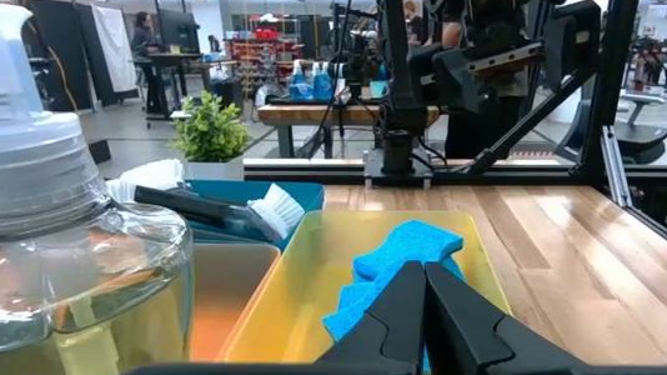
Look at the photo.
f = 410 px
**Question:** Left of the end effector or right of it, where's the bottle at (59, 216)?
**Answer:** Should be left.

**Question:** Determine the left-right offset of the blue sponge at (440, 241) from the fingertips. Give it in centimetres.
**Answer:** About 3.8 cm right, I think.

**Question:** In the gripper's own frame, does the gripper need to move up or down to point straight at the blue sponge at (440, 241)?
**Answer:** It's down.

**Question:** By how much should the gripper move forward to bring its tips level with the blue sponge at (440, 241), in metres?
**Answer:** About 0.276 m along the axis.

